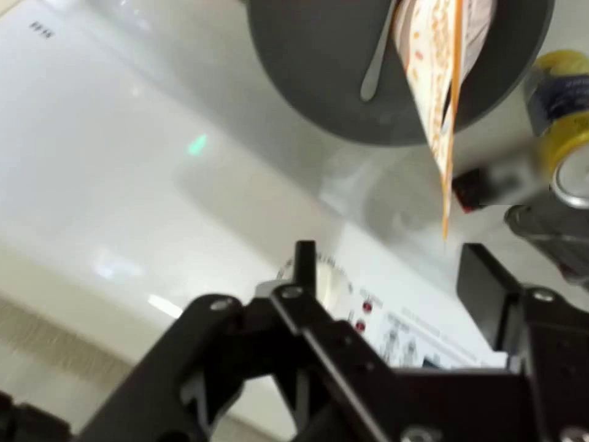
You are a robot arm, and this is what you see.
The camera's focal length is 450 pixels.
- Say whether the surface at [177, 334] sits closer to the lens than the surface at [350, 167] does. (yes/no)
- Yes.
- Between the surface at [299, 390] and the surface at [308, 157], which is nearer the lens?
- The surface at [299, 390], by the look of it.
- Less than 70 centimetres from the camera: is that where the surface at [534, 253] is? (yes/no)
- Yes.
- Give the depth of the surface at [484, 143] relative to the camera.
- 45.0 centimetres from the camera.
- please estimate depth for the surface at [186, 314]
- Approximately 11.4 centimetres.
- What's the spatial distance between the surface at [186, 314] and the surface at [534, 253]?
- Straight line: 53.2 centimetres.
